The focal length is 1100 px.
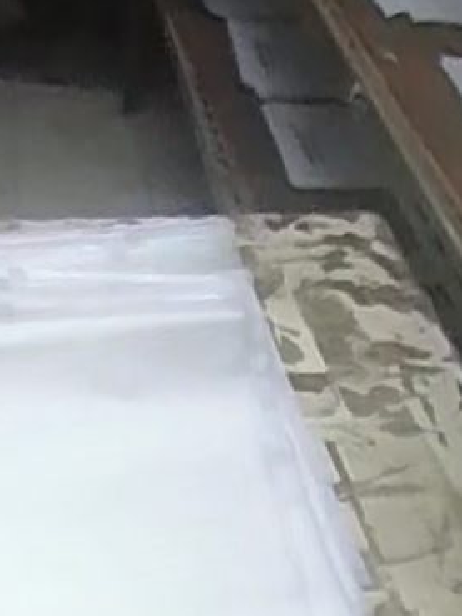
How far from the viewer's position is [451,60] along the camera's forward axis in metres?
1.149

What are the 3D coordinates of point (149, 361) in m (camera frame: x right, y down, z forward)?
(-0.057, 0.037, 0.767)

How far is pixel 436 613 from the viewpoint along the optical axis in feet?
2.205

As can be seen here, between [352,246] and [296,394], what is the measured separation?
0.673 ft

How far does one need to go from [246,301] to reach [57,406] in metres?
0.168

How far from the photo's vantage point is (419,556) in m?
0.705

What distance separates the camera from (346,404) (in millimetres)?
812

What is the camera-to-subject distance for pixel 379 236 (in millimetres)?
997

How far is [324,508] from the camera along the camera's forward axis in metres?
0.722

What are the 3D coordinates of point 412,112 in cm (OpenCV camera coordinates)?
(16.8, -18.0, 108.3)

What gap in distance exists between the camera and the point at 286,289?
0.905 metres

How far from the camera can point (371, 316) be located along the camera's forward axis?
90.0 cm

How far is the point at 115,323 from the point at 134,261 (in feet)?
0.273

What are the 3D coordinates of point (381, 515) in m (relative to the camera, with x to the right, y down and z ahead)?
(0.099, 0.137, 0.730)

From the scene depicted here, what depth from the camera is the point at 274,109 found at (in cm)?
181.6

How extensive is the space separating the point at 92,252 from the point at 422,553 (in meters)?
0.329

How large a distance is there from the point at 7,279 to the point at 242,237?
0.232 m

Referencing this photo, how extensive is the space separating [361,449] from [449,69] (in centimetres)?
50.7
